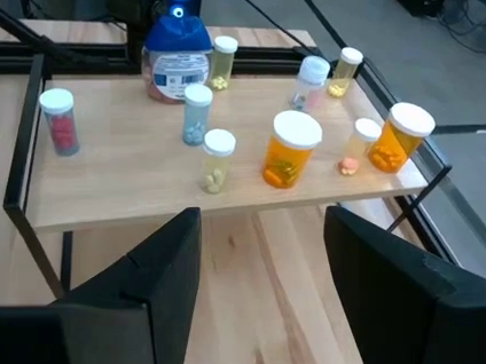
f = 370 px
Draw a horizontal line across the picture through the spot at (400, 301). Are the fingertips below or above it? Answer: The fingertips appear above the spot at (400, 301) in the picture.
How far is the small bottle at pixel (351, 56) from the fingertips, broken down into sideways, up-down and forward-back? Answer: Move 128 mm right, 18 mm up and 368 mm forward.
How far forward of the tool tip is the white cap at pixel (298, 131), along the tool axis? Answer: Roughly 221 mm ahead of the tips.
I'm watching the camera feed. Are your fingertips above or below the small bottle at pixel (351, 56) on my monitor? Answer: In the shot, the fingertips are below the small bottle at pixel (351, 56).
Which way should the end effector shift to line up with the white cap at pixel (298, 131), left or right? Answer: Right!
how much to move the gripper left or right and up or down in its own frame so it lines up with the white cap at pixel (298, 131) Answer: The in-plane displacement from the gripper axis to the white cap at pixel (298, 131) amounts to 45 mm right and 34 mm down.
